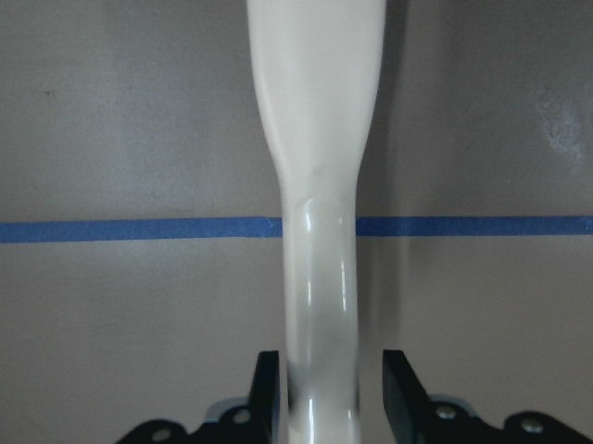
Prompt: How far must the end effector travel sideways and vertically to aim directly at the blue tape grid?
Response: 0.09 metres to the right and 0.05 metres up

